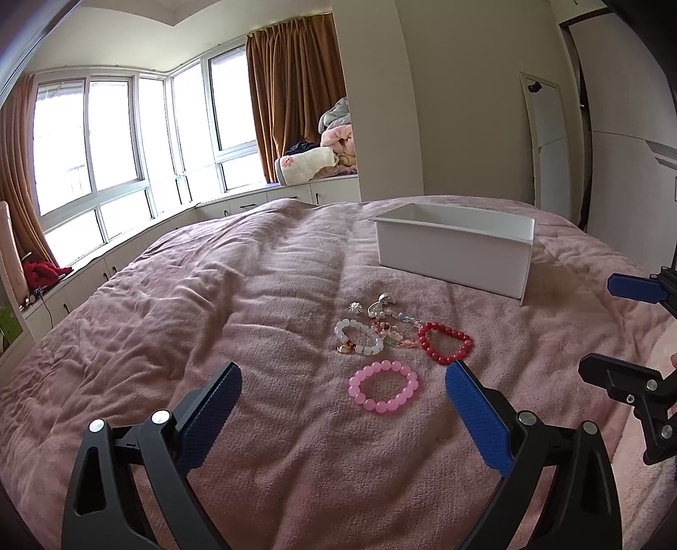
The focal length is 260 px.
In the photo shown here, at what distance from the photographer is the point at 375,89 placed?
44.23 inches

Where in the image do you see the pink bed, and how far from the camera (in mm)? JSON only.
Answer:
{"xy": [254, 296], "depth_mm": 422}

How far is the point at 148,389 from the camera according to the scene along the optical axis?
0.796 ft

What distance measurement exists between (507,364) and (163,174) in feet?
10.454

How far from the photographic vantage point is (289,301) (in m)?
0.394

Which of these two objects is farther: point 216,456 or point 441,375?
point 441,375

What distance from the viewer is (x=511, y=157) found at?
125.9cm

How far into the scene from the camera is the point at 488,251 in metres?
0.341

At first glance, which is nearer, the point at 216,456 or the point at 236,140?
the point at 216,456

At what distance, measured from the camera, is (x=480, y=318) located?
328mm

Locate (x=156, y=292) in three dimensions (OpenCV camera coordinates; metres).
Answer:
(-0.460, 0.000, 0.530)

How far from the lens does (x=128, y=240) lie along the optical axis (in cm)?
124.9

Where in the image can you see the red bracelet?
(445, 342)

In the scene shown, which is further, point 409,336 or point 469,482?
point 409,336

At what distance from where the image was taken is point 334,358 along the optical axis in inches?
11.90

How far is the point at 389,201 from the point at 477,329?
760 millimetres

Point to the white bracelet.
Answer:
(359, 337)

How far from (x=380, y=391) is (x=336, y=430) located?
0.217 ft

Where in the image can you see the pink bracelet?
(384, 387)

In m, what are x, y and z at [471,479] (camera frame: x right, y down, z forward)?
(0.111, 0.160, 0.159)

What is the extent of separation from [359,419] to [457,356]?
14.2cm

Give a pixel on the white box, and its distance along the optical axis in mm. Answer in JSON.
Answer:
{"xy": [453, 250], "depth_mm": 385}
